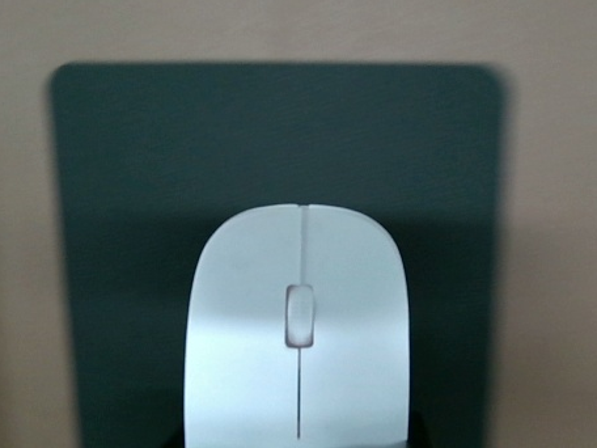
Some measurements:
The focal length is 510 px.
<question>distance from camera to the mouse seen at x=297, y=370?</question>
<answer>From the viewpoint of this photo, the mouse seen at x=297, y=370 is 4.9 in away.</answer>
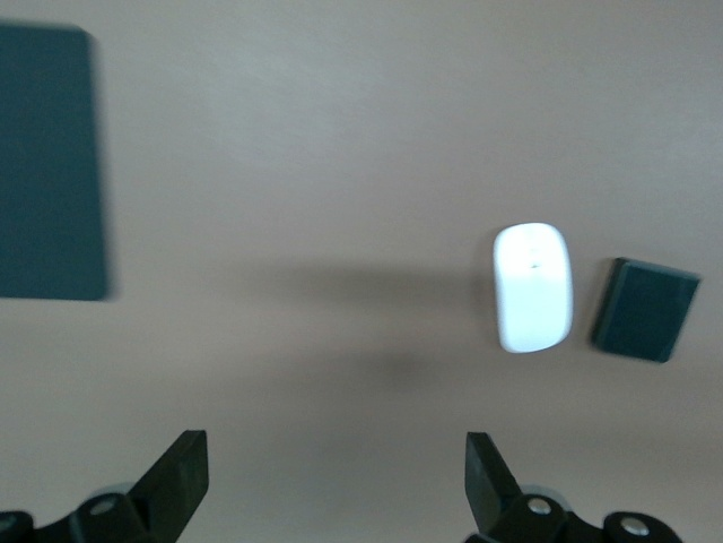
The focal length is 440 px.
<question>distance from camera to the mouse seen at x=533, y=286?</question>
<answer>From the viewpoint of this photo, the mouse seen at x=533, y=286 is 14.0 in away.</answer>
